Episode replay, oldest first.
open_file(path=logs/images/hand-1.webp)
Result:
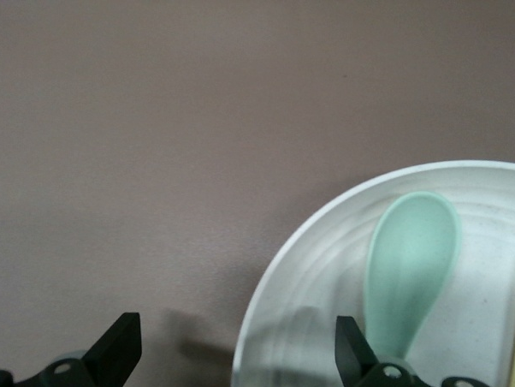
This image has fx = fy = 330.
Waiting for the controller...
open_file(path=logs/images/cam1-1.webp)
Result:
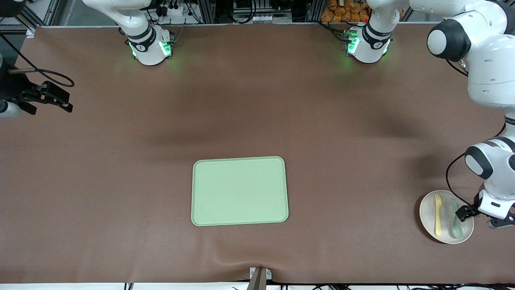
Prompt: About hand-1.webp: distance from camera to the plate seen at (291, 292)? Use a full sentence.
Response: The picture puts the plate seen at (291, 292) at a depth of 0.168 m.

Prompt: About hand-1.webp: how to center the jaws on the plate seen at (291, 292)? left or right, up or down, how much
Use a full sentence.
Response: To face the plate seen at (291, 292) head-on, the hand should translate 0.027 m right and 0.020 m up.

